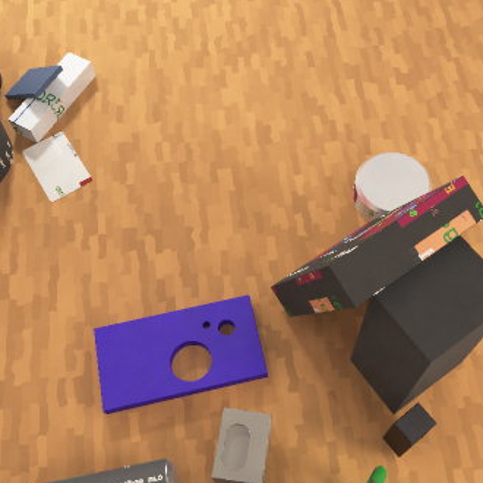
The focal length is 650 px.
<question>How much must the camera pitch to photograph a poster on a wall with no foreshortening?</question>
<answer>approx. 63 deg</answer>
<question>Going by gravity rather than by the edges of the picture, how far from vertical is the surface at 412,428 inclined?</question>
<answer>approx. 89 deg</answer>
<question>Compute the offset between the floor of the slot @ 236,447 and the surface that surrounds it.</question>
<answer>approx. 5 mm</answer>
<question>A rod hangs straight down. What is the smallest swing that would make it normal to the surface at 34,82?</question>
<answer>approx. 31 deg</answer>
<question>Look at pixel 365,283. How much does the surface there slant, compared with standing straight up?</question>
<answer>approx. 68 deg</answer>
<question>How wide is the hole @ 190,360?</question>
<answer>approx. 42 mm</answer>
